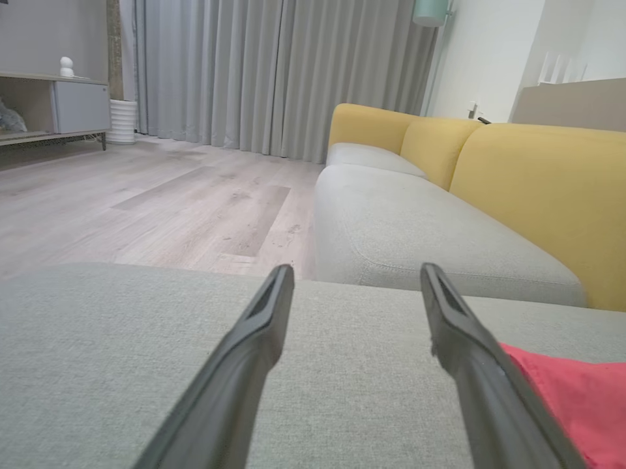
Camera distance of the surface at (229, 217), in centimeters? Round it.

I'd say 165 cm.

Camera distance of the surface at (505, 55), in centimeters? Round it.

I'd say 178 cm.

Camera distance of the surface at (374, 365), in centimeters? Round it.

I'd say 26 cm.

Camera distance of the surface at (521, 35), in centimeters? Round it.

I'd say 163 cm.

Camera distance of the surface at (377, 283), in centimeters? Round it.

I'd say 58 cm.

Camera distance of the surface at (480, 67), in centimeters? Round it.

I'd say 209 cm.

